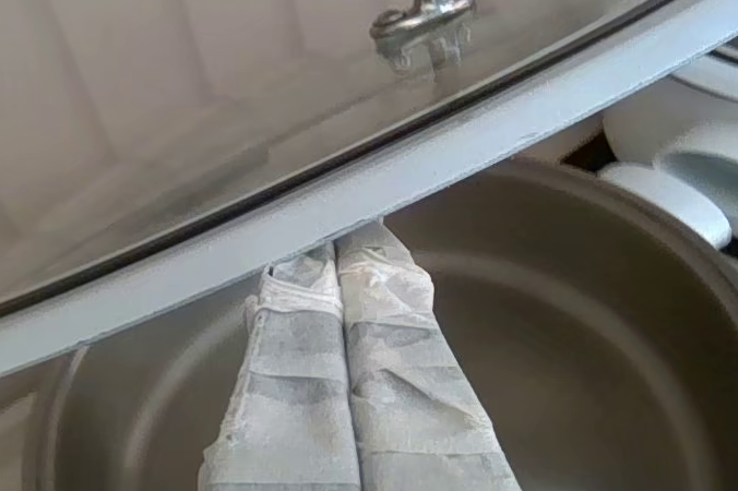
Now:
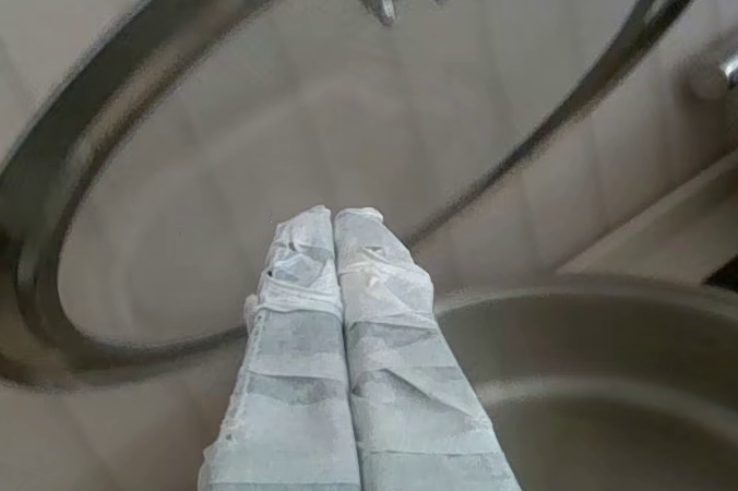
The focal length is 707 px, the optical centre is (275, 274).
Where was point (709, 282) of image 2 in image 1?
[564, 162]
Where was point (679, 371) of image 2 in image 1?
[530, 248]
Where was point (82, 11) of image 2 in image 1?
out of view
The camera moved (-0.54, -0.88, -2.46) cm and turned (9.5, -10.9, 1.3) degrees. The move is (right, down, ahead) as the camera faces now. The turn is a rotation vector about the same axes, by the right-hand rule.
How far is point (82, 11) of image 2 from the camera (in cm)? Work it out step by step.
Match in image 1: out of view, so can't triangulate
Depth: about 36.5 cm
